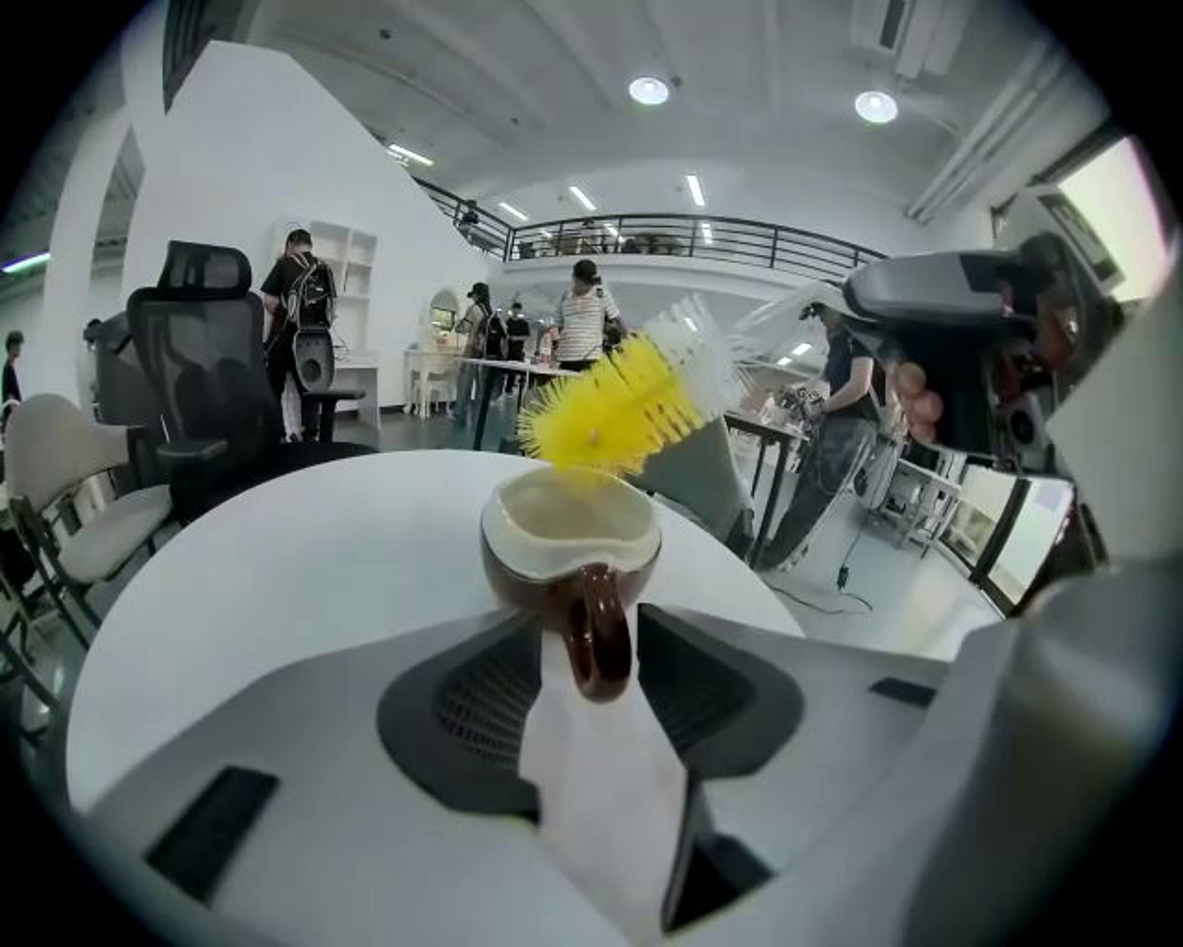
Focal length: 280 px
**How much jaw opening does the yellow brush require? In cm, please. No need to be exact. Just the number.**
6

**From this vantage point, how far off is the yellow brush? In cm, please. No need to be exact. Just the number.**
13

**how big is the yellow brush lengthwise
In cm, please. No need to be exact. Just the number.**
11

